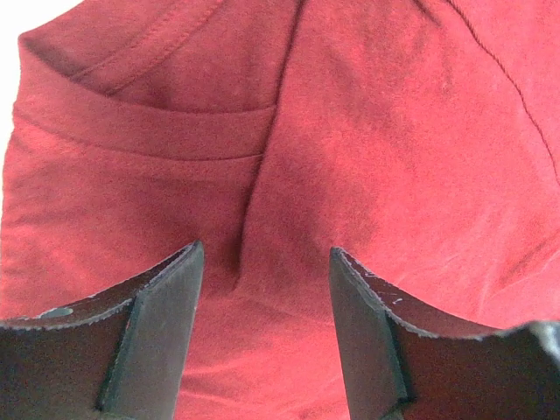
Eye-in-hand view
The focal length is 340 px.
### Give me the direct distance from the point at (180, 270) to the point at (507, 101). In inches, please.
Around 6.4 inches, point to point.

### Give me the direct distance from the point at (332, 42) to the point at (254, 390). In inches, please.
Around 7.9 inches, point to point.

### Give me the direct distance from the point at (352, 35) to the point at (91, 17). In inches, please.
Around 3.4 inches, point to point.

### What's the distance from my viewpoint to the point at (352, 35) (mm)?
Depth: 125 millimetres.

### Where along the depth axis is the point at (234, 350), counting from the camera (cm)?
Depth: 19.4 centimetres.

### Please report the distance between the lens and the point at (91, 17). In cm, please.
About 10.4 centimetres from the camera.

